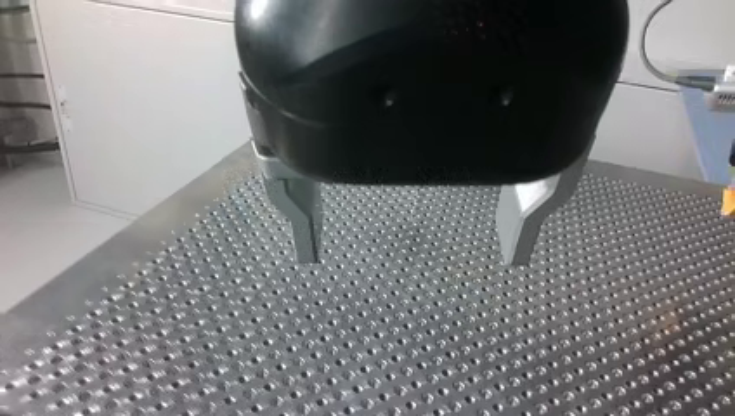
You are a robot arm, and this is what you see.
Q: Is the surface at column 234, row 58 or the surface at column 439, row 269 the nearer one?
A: surface at column 439, row 269
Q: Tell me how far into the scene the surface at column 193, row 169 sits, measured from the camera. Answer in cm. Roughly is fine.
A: 162
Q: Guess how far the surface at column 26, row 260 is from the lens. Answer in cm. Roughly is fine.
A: 158
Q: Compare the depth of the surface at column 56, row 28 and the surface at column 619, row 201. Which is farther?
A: surface at column 56, row 28
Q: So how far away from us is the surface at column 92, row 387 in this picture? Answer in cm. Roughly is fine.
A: 36
